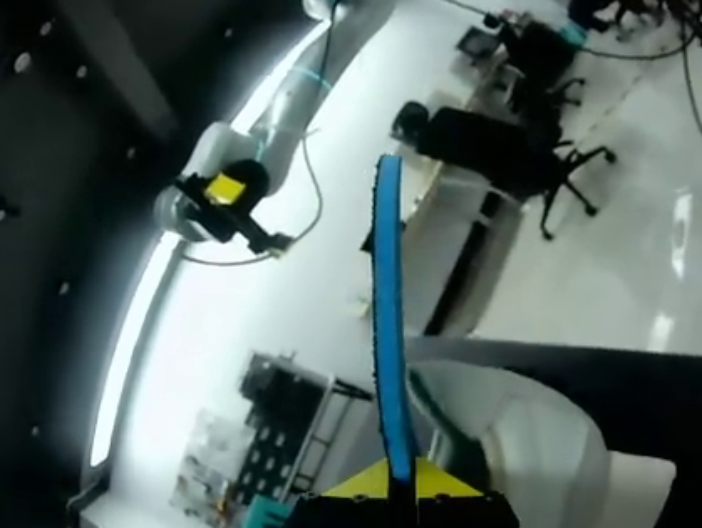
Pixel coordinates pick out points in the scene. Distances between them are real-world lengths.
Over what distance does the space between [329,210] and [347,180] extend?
344 mm

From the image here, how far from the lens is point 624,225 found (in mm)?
1222

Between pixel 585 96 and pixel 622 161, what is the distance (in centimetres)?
130.6

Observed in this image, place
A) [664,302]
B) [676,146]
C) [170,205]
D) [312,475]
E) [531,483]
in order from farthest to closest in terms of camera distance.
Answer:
[312,475] > [676,146] > [664,302] > [170,205] > [531,483]

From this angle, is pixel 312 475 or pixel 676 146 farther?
pixel 312 475

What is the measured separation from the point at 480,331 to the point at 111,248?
3.23 metres

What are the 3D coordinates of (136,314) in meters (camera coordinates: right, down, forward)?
(-1.821, 0.330, 2.573)

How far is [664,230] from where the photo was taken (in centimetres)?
94.6

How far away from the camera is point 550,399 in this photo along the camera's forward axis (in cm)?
10.8

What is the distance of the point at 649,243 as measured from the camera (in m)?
1.01

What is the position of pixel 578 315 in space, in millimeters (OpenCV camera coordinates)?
(968, 193, 1278)

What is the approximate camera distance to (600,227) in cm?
140.0

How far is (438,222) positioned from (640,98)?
2152mm

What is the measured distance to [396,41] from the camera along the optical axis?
3.66m

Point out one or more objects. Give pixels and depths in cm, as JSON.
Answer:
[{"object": "shoe", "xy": [547, 458], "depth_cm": 9.2}, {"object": "insole", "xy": [387, 302], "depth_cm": 10.0}]

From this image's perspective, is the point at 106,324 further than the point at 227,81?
No

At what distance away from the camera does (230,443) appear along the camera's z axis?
8.093 ft

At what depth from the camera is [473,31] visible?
350.0 centimetres
